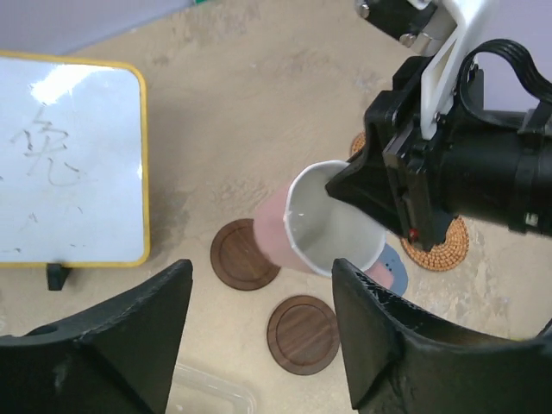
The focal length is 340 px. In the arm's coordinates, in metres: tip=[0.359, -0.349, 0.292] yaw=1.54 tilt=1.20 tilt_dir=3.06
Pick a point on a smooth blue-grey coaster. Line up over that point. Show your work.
Smooth blue-grey coaster: at (390, 258)
Going straight down, the gripper lands at: (235, 312)
Error right in the image ~ 0.205 m
Error up in the image ~ 0.073 m
Image right, in the arm's axes = (cos(yaw), sin(yaw)) = (cos(1.54), sin(1.54)) = (0.031, 1.000)
Image up, in the arm's axes = (-sin(yaw), cos(yaw)) = (-1.000, 0.031)
Move = error right * image right + error up * image up = 0.205 * (0.031, 1.000) + 0.073 * (-1.000, 0.031) = (-0.067, 0.207) m
New position = tip + move = (0.359, -0.349) + (-0.067, 0.207) = (0.292, -0.142) m
Distance to move = sqrt((-0.067)**2 + 0.207**2) = 0.218 m
Lined up already (within 0.02 m)? 0.218 >= 0.02, so no
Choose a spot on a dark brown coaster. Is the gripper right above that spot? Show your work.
Dark brown coaster: at (302, 332)
Going straight down, the gripper lands at: (235, 312)
Error right in the image ~ 0.081 m
Error up in the image ~ -0.022 m
Image right, in the arm's axes = (cos(yaw), sin(yaw)) = (cos(1.54), sin(1.54)) = (0.031, 1.000)
Image up, in the arm's axes = (-sin(yaw), cos(yaw)) = (-1.000, 0.031)
Move = error right * image right + error up * image up = 0.081 * (0.031, 1.000) + (-0.022) * (-1.000, 0.031) = (0.025, 0.080) m
New position = tip + move = (0.359, -0.349) + (0.025, 0.080) = (0.384, -0.269) m
Distance to move = sqrt(0.025**2 + 0.080**2) = 0.084 m
Lined up (within 0.02 m)? 0.084 >= 0.02, so no
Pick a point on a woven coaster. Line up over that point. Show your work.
Woven coaster: at (445, 256)
Going straight down, the gripper lands at: (235, 312)
Error right in the image ~ 0.288 m
Error up in the image ~ 0.078 m
Image right, in the arm's axes = (cos(yaw), sin(yaw)) = (cos(1.54), sin(1.54)) = (0.031, 1.000)
Image up, in the arm's axes = (-sin(yaw), cos(yaw)) = (-1.000, 0.031)
Move = error right * image right + error up * image up = 0.288 * (0.031, 1.000) + 0.078 * (-1.000, 0.031) = (-0.069, 0.290) m
New position = tip + move = (0.359, -0.349) + (-0.069, 0.290) = (0.290, -0.059) m
Distance to move = sqrt((-0.069)**2 + 0.290**2) = 0.298 m
Lined up already (within 0.02 m)? 0.298 >= 0.02, so no
